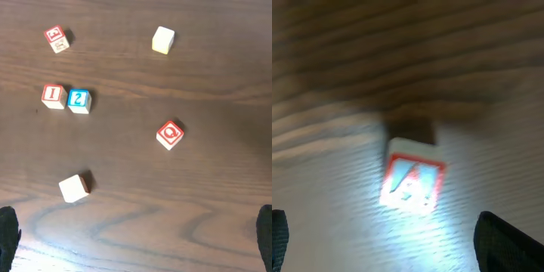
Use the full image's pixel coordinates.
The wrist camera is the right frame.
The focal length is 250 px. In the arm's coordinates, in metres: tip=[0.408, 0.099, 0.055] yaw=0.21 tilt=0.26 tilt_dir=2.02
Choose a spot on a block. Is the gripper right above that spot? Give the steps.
Block: at (414, 183)
Spot straight below the gripper: (381, 187)
Gap right in the image ~ 0.017 m
Gap up in the image ~ 0.003 m
Image right, in the arm's axes = (cos(yaw), sin(yaw)) = (cos(0.21), sin(0.21)) = (0.978, 0.208)
Image up, in the arm's axes = (-sin(yaw), cos(yaw)) = (-0.208, 0.978)
Move = gap right * image right + gap up * image up = 0.017 * (0.978, 0.208) + 0.003 * (-0.208, 0.978) = (0.016, 0.006) m
New position = tip + move = (0.408, 0.099) + (0.016, 0.006) = (0.424, 0.105) m
Distance to move = sqrt(0.016**2 + 0.006**2) = 0.017 m
Lined up (within 0.02 m)? 0.017 < 0.02, so yes
